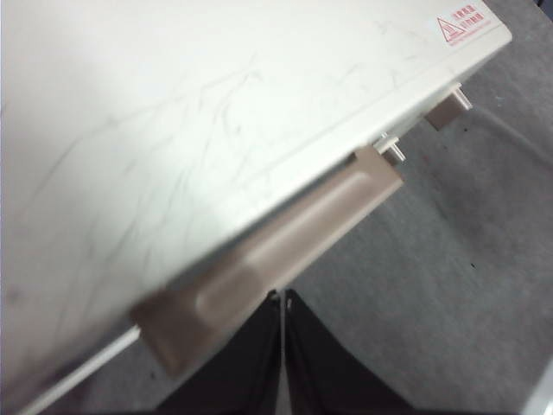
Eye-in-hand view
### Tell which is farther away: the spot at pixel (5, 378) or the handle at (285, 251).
the handle at (285, 251)

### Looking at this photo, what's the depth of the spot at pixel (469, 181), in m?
approx. 0.492 m

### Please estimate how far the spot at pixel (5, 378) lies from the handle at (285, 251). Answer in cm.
approx. 9.9 cm

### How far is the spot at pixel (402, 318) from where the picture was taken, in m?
approx. 0.388 m

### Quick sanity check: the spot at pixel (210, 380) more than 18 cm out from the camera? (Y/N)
N

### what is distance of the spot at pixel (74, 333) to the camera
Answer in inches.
approx. 4.6 in

